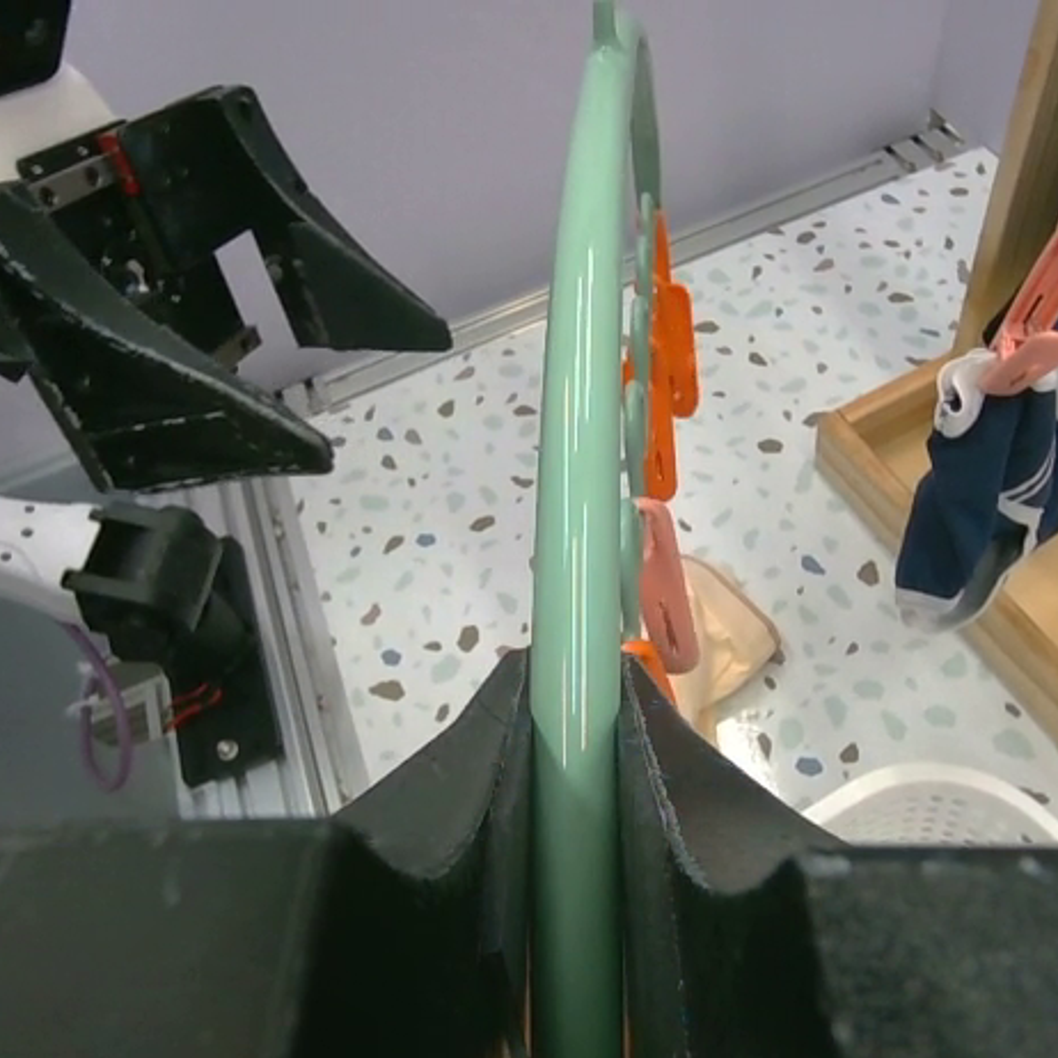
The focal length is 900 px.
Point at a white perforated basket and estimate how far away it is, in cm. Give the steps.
Pixel: (910, 802)
Opposite edges: (816, 801), (1043, 807)
Size in pixels = √((1043 − 816)² + (807 − 801)²) = 227 px
Physical size ≈ 10.9 cm
Distance from the camera = focal length × physical size ÷ size in pixels = 900 × 10.9 ÷ 227 = 43.2 cm
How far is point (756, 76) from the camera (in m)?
0.796
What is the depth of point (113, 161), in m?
0.300
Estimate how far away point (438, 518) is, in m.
0.704
